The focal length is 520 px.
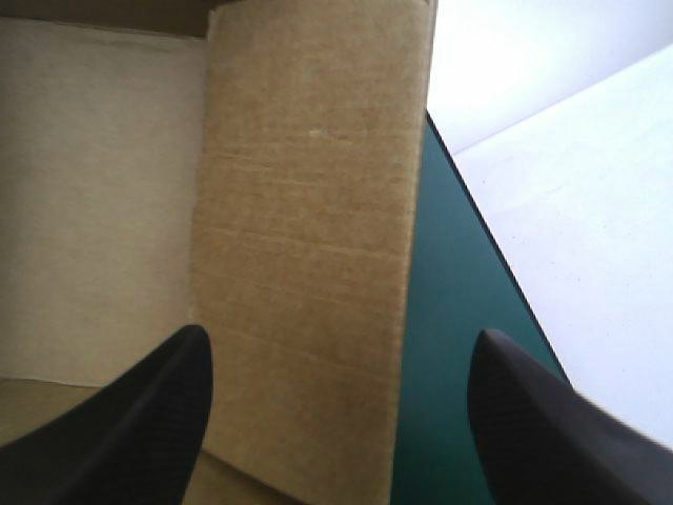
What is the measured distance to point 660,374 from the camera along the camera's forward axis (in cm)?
27.6

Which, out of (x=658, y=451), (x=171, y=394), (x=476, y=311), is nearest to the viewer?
(x=658, y=451)

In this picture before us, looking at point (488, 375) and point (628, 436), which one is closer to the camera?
point (628, 436)

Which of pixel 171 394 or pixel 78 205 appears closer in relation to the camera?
pixel 171 394

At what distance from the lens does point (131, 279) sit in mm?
271

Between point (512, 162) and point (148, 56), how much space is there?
0.195 meters

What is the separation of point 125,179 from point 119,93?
0.144 feet

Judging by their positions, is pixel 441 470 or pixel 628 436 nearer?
pixel 628 436

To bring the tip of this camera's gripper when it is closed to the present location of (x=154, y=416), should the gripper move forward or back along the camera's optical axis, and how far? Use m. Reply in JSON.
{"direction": "back", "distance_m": 0.035}

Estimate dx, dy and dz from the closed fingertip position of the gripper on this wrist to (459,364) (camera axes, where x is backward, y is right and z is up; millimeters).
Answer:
(-144, 62, -38)

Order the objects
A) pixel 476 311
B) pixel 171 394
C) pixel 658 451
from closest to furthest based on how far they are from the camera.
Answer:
pixel 658 451 < pixel 171 394 < pixel 476 311

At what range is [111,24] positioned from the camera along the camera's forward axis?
0.871 ft

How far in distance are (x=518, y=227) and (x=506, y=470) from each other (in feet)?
0.630

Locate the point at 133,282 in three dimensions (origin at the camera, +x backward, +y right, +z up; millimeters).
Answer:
(-271, -105, -28)

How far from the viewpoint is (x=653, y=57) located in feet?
0.892

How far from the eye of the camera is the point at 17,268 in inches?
10.62

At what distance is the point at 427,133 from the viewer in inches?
10.21

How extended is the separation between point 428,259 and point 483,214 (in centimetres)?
3.9

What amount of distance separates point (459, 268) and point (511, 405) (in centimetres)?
17.0

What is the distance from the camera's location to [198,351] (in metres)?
0.108

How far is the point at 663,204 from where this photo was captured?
0.899 feet

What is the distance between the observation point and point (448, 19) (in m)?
0.269

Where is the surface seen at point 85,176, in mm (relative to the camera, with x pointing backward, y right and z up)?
(-269, -128, 27)

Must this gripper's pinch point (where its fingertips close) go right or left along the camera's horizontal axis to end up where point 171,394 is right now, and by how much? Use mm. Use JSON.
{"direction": "left", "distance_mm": 31}

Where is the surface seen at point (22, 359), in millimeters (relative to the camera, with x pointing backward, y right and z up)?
(-271, -161, -68)

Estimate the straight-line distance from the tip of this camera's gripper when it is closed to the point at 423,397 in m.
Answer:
0.161

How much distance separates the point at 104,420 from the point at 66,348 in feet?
0.724
